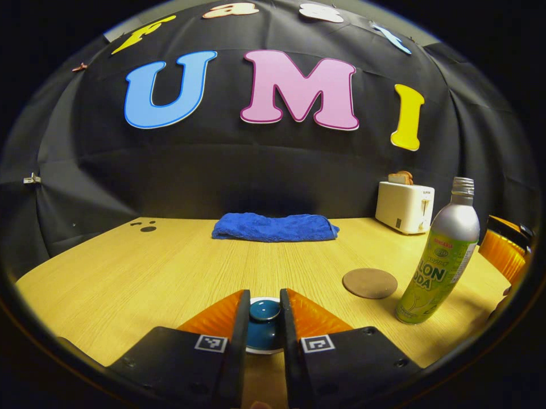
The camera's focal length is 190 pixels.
**Question:** Check: the spot at pixel (x=128, y=155) nearer than 72 centimeters to camera? Write 1 for yes and 0 for no.
**Answer:** 1

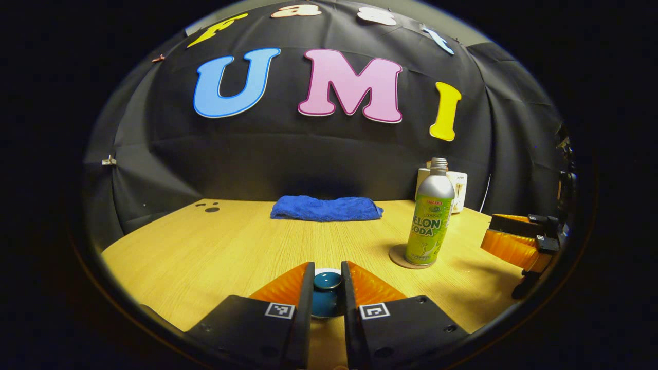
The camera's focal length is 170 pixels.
**Question:** Check: the coaster at (x=397, y=255) nearer than 10 centimeters to camera? Write 1 for yes and 0 for no.
**Answer:** 0

